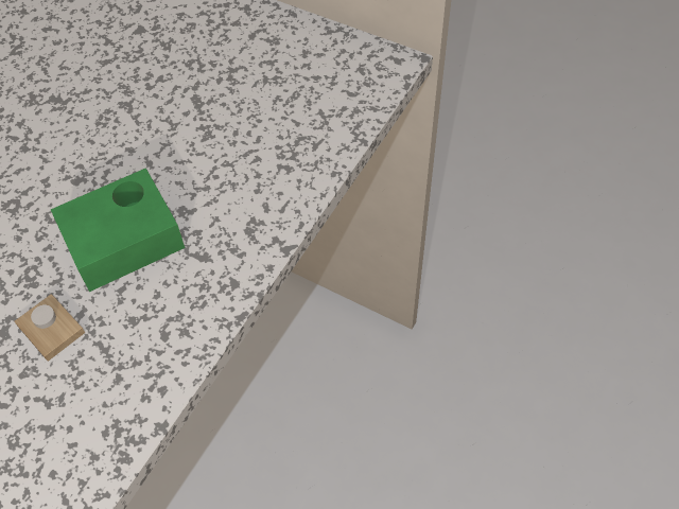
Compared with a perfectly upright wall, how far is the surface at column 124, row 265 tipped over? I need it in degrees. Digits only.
0
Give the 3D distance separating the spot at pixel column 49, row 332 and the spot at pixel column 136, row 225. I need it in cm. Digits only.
15.3
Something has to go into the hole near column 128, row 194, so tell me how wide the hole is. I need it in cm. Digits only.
3.8
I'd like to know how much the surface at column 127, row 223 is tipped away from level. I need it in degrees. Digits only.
0
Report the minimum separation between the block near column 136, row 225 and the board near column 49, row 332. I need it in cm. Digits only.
3.5
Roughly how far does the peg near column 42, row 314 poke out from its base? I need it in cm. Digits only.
0.9
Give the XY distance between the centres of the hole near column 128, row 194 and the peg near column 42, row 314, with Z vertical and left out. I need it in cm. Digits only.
16.8
